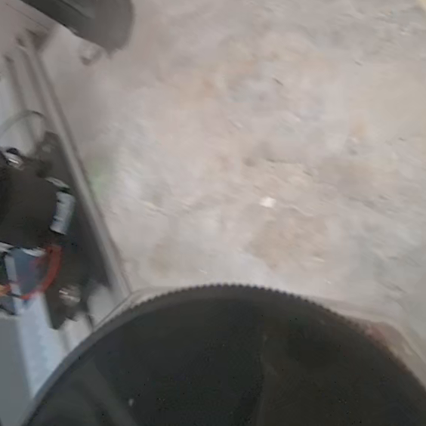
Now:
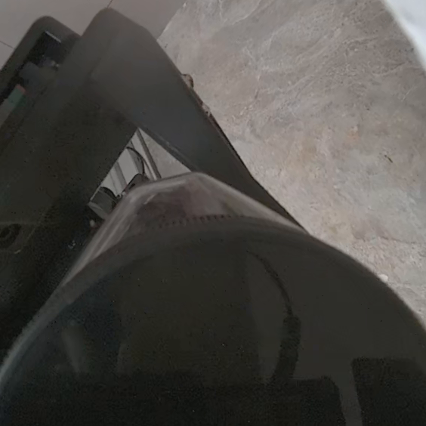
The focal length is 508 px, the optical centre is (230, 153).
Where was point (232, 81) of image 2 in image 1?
[140, 30]
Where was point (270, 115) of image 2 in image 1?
[172, 58]
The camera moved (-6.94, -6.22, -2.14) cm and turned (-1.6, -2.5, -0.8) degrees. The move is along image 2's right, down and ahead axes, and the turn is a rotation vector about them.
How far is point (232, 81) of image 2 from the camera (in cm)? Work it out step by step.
Match in image 1: (140, 30)
Lens distortion: small, but non-square pixels can throw off triangulation
Estimated depth ≈ 54.5 cm
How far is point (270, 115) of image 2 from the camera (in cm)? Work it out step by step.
Match in image 1: (172, 58)
Lens distortion: small, but non-square pixels can throw off triangulation
Estimated depth ≈ 49.1 cm
